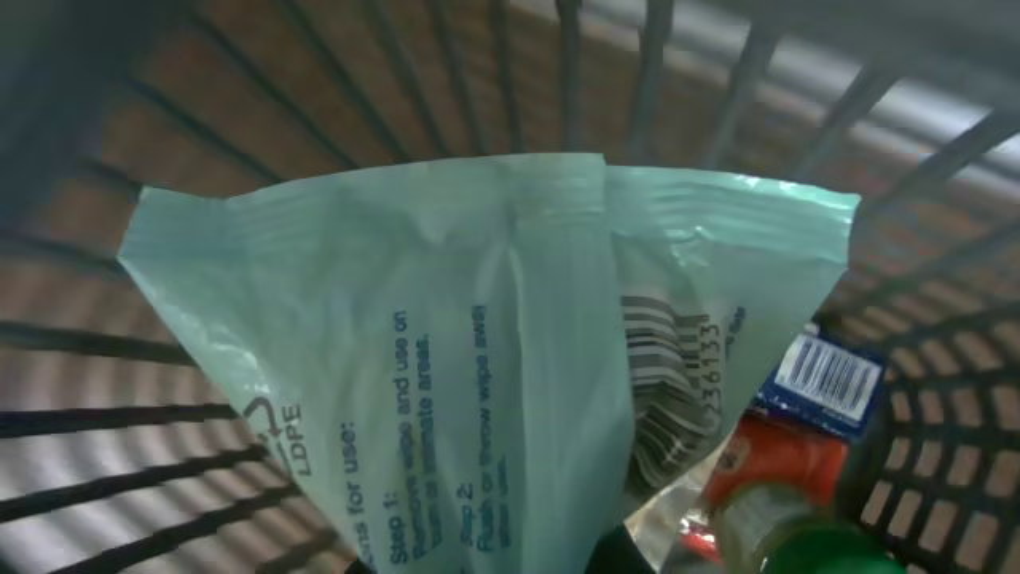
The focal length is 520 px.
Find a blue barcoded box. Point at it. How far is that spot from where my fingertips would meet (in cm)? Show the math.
Where the fingertips would meet: at (504, 475), depth ≈ 9.5 cm
Blue barcoded box: at (821, 375), depth ≈ 26.9 cm
Ahead = object depth - fingertip depth = 26.9 - 9.5 = 17.4 cm
Right of the fingertips ≈ 16.6 cm
Down from the fingertips ≈ 1.2 cm
Distance = √(ahead² + right² + down²) = √(17.4² + 16.6² + 1.2²) = 24.1 cm
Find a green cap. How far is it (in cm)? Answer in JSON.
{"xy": [821, 549], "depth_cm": 22.9}
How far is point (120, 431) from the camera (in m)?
0.23
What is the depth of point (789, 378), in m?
0.27
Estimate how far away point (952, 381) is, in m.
0.26
